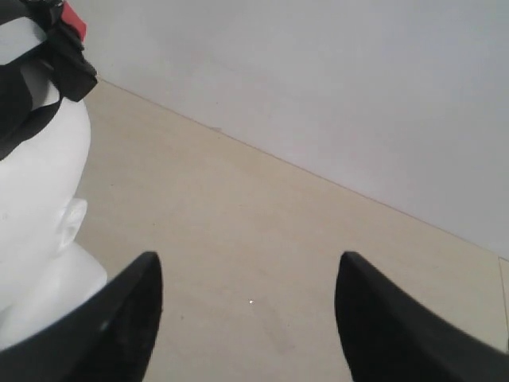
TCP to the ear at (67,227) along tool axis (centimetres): 16.7
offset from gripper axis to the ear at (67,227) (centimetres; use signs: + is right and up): -13.8, -7.0
